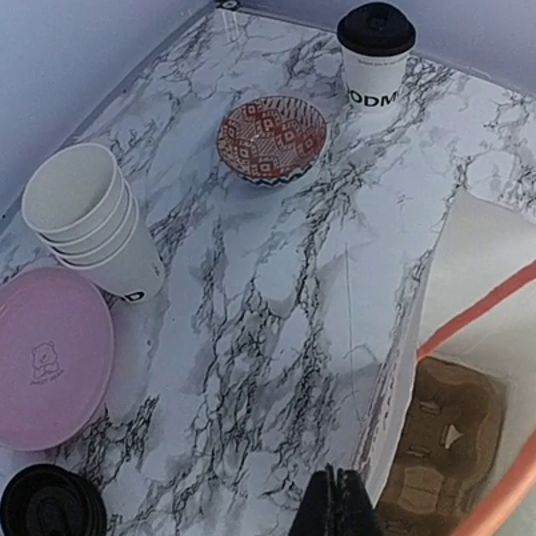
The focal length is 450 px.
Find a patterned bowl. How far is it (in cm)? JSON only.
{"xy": [272, 139], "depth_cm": 51.1}
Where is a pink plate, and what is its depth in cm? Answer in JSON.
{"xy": [40, 347], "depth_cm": 40.4}
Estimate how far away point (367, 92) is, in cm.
51.3
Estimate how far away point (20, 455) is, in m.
0.35
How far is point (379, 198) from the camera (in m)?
0.49
